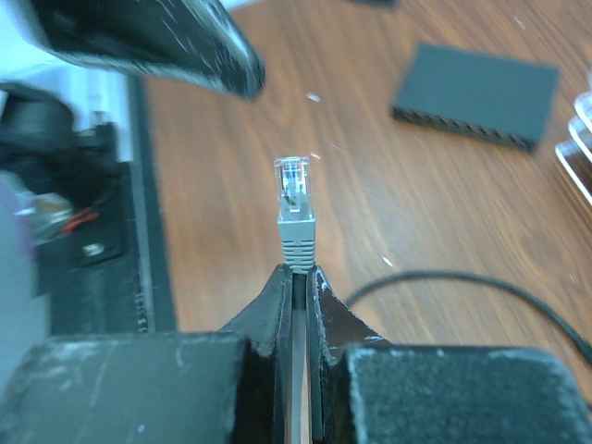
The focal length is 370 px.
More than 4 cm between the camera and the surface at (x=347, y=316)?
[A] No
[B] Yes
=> B
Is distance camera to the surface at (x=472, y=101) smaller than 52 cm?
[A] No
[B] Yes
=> B
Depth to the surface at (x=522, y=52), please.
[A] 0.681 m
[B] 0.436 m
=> B
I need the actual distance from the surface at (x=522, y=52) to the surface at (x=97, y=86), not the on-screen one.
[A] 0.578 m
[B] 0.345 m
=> A
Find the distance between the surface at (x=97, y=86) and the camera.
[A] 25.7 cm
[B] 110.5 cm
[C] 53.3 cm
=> C
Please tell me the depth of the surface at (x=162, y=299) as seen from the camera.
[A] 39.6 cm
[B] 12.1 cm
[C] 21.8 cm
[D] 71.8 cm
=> A
